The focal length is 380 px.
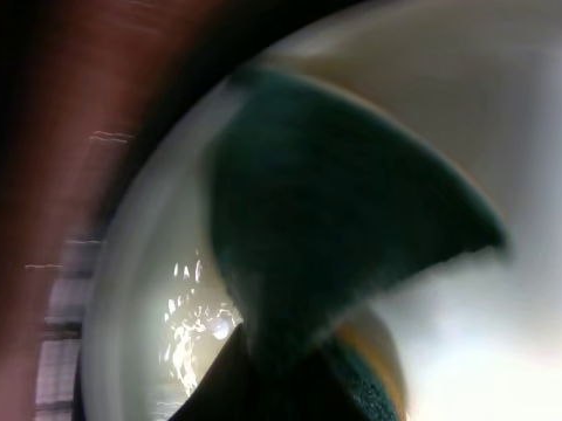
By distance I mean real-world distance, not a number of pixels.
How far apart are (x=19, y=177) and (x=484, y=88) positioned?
0.392 feet

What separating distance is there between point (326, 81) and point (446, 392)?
9.4cm

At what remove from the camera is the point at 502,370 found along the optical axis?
10.9cm

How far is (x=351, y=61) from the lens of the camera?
9.5cm

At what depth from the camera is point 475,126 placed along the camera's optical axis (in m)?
0.099

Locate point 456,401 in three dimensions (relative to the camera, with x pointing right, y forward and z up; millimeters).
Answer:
(51, 111, -56)

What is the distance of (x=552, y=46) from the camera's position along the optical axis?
0.307 feet

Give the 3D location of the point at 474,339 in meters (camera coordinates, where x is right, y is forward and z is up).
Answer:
(0.055, 0.108, -0.037)

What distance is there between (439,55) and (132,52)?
0.251 ft

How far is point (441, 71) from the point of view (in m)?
0.096

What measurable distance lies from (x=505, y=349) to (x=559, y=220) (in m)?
0.039

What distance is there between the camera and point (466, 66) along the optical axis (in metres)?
0.096

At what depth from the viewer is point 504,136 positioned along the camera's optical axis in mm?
99

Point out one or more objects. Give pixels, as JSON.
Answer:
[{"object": "sponge", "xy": [340, 211]}]

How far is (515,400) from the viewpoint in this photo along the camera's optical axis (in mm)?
110
